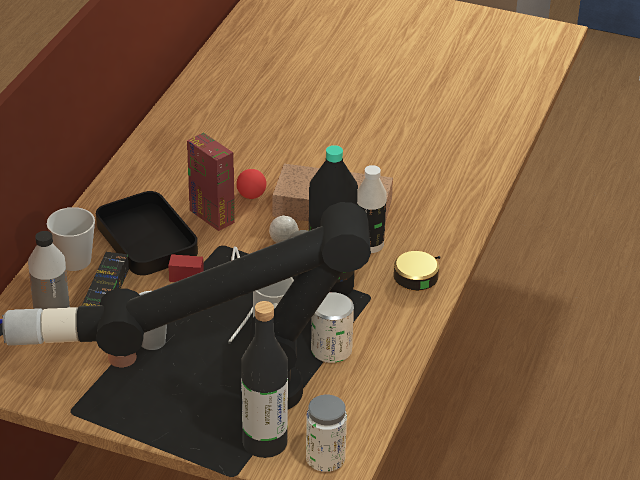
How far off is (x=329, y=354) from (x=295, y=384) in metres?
0.108

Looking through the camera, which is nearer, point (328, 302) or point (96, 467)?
point (328, 302)

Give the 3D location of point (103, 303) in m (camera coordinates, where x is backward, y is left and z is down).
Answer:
(-2.821, 0.364, 0.107)

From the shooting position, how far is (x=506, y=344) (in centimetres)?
410.6

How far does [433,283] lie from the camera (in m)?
3.169

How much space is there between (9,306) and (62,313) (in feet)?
1.117

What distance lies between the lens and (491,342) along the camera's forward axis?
4.111m

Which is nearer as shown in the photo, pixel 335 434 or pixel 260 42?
pixel 335 434

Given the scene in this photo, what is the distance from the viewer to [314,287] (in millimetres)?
2756

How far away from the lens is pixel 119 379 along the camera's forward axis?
2963mm

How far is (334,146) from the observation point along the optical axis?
2.993m

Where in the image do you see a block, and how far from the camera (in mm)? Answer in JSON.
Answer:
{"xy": [184, 267], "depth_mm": 3150}

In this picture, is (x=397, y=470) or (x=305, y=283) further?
(x=397, y=470)

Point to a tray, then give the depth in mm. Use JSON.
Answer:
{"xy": [146, 231], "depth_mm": 3290}

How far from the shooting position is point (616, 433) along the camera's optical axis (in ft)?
12.704

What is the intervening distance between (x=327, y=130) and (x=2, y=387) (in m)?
0.987

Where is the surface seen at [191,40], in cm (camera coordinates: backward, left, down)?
(-390.2, 29.9, -46.4)

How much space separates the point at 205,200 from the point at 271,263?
589 millimetres

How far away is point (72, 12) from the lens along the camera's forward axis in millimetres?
5300
